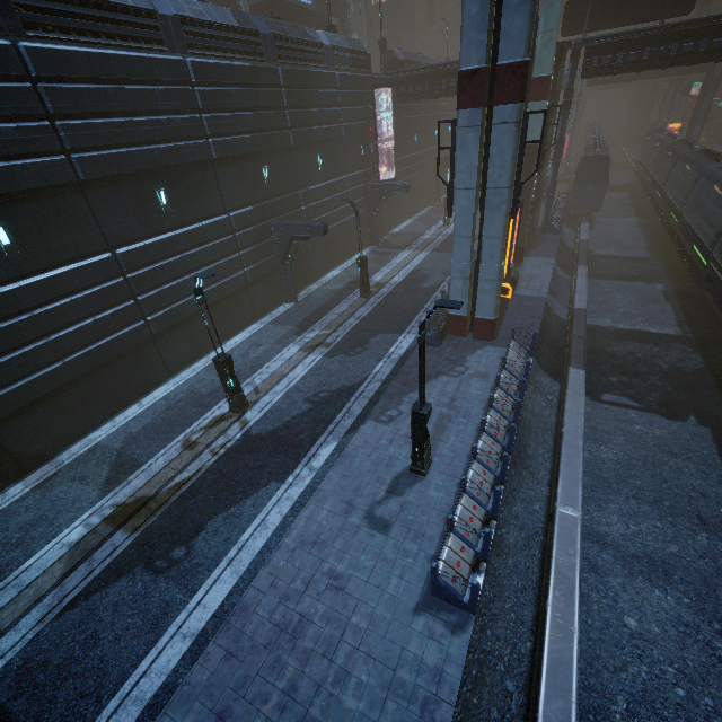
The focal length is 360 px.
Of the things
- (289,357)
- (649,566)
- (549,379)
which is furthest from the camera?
(289,357)

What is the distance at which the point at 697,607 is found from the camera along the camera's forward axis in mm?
8469

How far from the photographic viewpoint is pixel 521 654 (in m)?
7.96

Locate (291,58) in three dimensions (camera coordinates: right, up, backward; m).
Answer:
(-3.90, 17.03, -20.30)

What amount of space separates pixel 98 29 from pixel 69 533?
16.3m

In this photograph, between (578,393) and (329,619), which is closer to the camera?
(329,619)

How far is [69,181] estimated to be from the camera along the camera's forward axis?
11938 millimetres

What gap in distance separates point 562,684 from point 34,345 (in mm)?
16944

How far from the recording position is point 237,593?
340 inches

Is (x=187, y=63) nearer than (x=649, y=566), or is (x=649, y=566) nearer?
(x=649, y=566)

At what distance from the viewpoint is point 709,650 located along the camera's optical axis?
307 inches

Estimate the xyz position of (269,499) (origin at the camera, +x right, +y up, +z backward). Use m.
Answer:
(-2.75, -4.13, -10.79)

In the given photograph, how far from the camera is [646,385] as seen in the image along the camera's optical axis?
14992 mm

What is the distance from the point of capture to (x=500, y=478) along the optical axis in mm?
10289

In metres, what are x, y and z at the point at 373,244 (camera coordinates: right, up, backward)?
(1.13, 10.18, -31.48)

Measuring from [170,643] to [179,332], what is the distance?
40.8 ft

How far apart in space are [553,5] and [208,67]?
55.1ft

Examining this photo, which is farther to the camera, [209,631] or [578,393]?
[578,393]

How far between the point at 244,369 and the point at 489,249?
1197 cm

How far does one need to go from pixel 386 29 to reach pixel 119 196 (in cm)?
5449

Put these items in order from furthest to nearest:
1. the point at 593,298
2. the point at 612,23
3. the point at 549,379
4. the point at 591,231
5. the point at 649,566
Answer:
the point at 591,231, the point at 612,23, the point at 593,298, the point at 549,379, the point at 649,566

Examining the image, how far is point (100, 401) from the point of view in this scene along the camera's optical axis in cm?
1430

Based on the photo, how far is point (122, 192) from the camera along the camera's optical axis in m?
13.6
